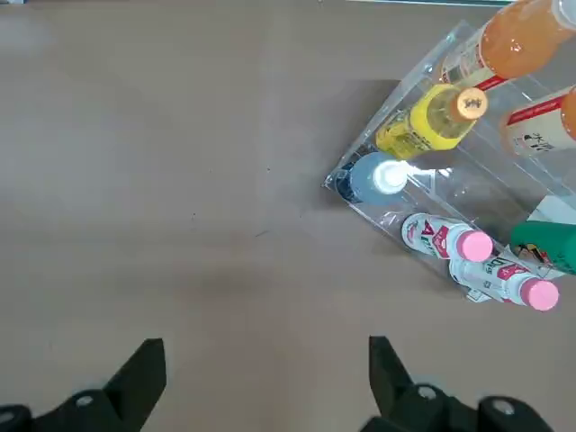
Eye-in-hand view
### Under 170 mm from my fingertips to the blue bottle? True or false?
false

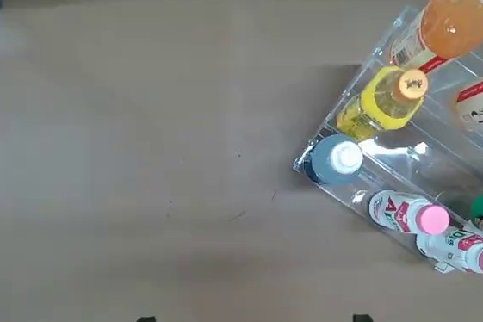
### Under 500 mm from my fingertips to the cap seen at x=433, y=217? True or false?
true

